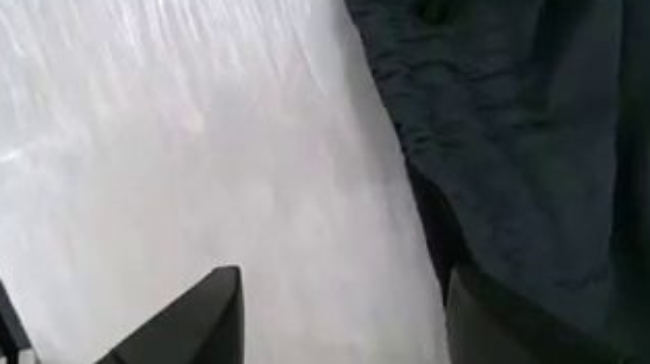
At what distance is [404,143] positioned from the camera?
0.667 ft

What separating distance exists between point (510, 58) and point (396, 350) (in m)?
0.10

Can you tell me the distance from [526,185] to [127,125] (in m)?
0.12

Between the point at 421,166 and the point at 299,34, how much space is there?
0.180ft

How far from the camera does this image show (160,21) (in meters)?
0.20

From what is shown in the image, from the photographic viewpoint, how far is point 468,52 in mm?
198

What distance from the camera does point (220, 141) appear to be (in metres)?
0.21

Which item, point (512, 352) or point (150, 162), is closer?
point (512, 352)

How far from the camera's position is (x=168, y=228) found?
0.22 metres

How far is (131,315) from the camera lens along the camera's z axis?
22.2cm

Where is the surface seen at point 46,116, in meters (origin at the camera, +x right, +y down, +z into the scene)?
(-0.090, -0.021, 0.210)

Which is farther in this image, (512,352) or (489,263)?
(489,263)

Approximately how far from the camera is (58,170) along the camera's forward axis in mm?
213

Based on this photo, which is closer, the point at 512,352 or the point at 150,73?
the point at 512,352

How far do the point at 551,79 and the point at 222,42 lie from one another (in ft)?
0.32

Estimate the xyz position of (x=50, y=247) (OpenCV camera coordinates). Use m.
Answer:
(-0.092, 0.022, 0.218)

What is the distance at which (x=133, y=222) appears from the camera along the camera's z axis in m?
0.22

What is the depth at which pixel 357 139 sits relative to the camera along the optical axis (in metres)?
0.21

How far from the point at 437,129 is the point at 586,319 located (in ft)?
0.25

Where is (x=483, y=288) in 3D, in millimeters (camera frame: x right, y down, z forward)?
(22, 15, 97)

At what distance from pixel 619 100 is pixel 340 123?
8.3 centimetres
